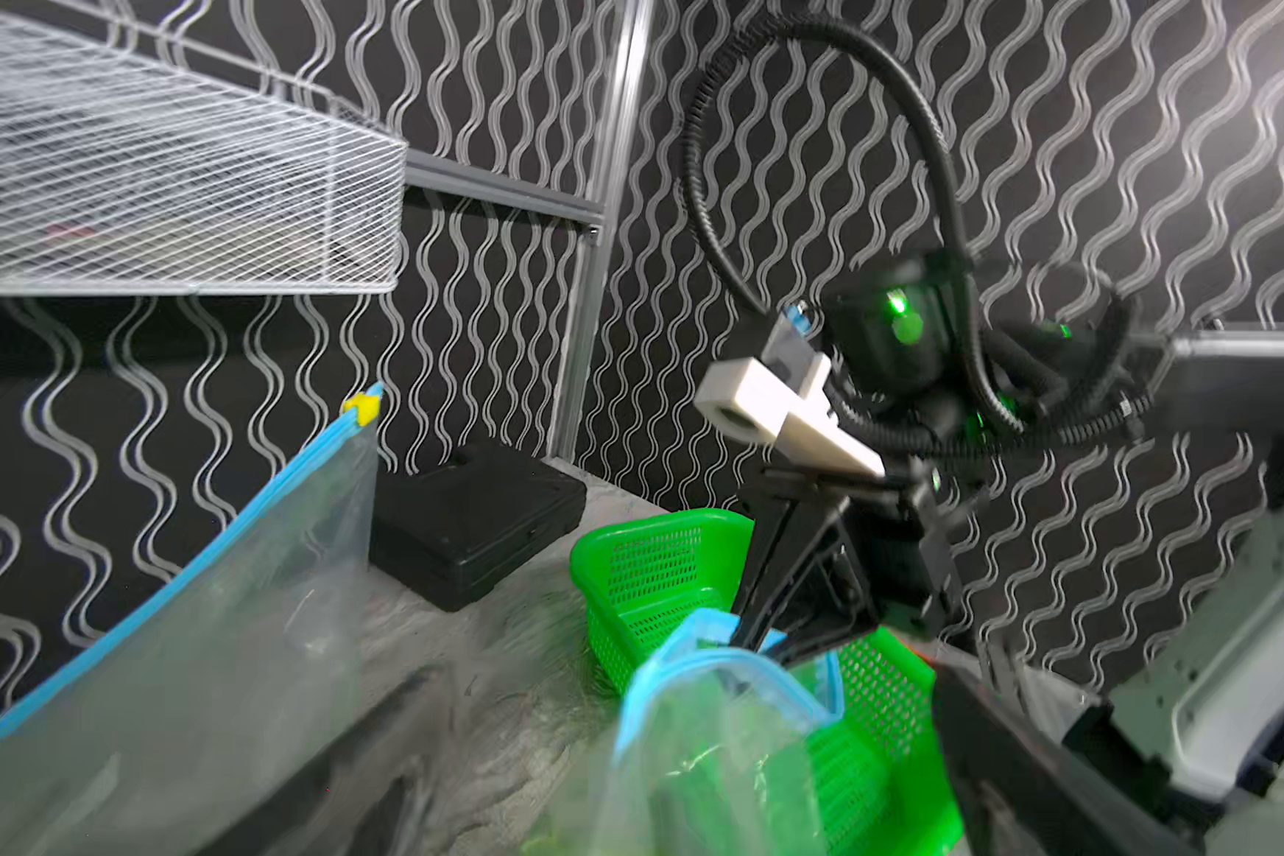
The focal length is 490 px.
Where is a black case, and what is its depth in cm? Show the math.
Location: (464, 520)
Edge pixels: (383, 570), (533, 459)
Size in pixels = √((533 − 383)² + (570 − 459)²) = 187 px
Actual size ≈ 22.0 cm
Distance from the camera = focal length × actual size / size in pixels = 490 × 22.0 / 187 = 57.6 cm
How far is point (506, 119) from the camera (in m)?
0.594
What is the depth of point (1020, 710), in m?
0.615
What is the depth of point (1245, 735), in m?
0.346
